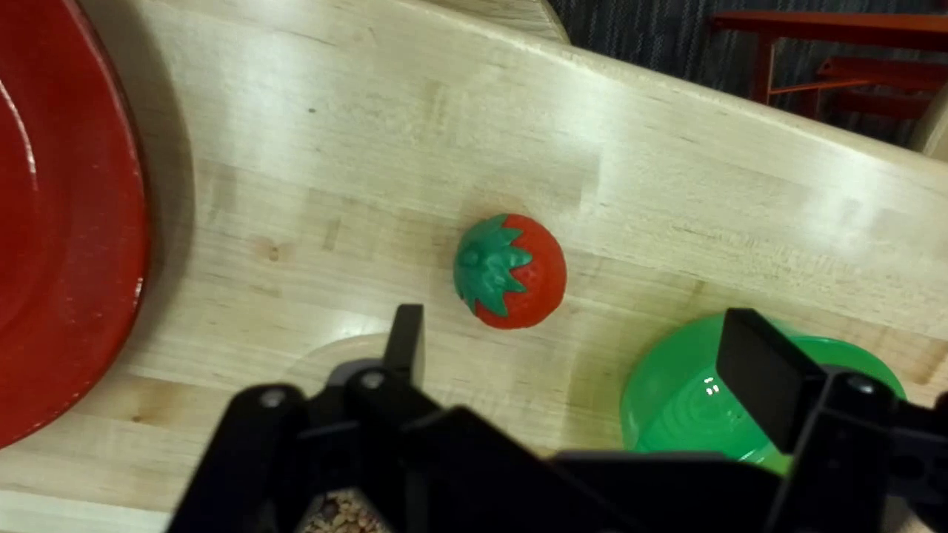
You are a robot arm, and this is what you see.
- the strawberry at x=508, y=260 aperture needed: 1.6 inches.
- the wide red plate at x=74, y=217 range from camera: 7.9 inches.
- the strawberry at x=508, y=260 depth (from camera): 7.5 inches.
